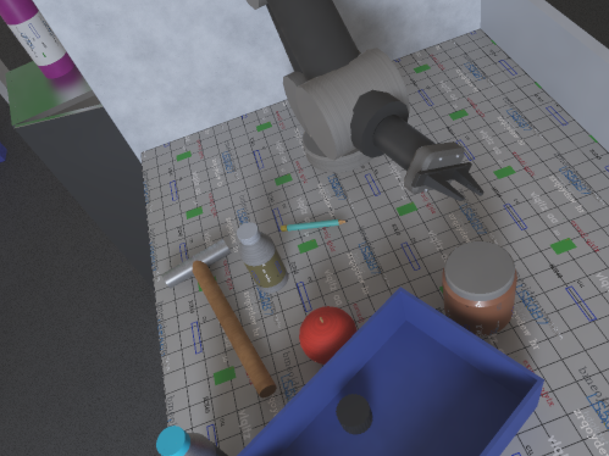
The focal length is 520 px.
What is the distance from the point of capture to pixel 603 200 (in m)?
0.745

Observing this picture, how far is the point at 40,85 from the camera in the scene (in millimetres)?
1510

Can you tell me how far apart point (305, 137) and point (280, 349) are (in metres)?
0.407

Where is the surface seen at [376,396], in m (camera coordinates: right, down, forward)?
(0.091, 0.212, 0.637)

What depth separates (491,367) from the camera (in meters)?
0.594

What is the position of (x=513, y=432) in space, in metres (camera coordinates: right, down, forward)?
(0.230, 0.225, 0.545)

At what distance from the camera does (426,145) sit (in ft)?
2.017

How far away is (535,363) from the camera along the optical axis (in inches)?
24.19

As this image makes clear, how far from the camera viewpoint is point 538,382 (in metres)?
0.527

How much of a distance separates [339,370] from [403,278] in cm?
18.5

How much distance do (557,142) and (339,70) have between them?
0.400m

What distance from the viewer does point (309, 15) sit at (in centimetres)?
72.2

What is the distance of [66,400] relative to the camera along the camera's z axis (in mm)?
1856

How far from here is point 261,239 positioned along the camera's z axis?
0.729m

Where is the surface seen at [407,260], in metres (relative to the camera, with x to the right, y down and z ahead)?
(0.153, 0.049, 0.765)
